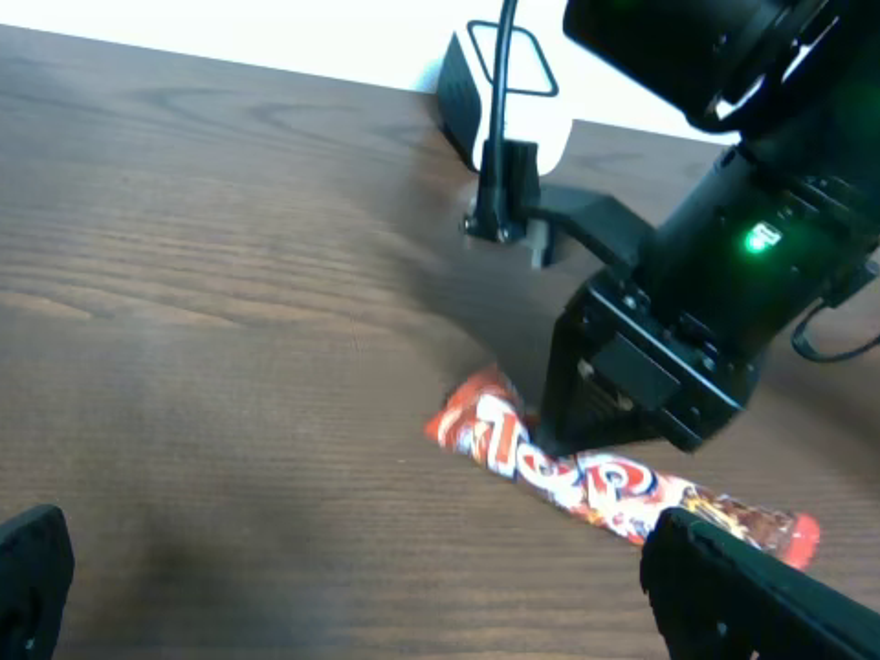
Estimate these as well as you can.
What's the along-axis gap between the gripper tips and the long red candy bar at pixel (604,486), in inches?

approximately 5.5 in

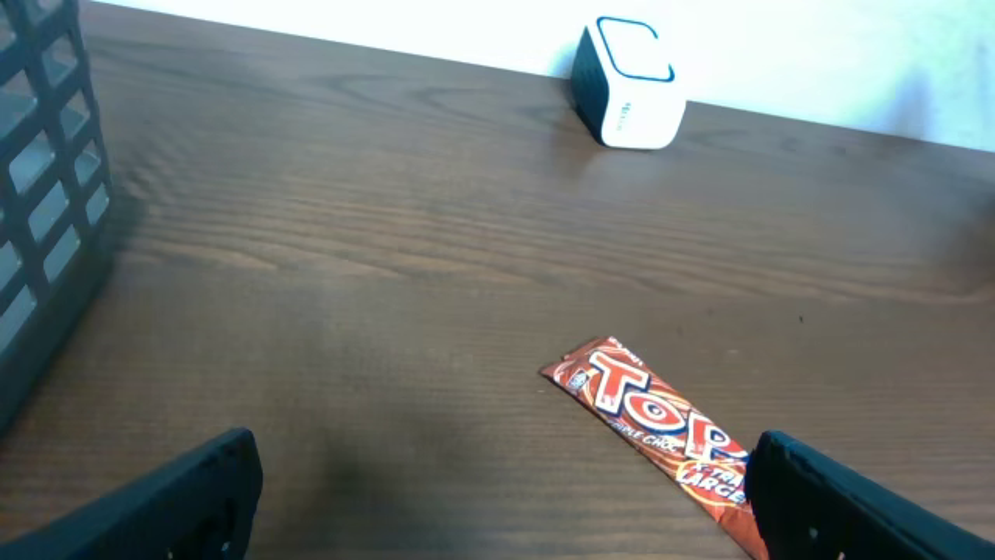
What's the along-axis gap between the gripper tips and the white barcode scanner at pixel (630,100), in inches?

approximately 16.7 in

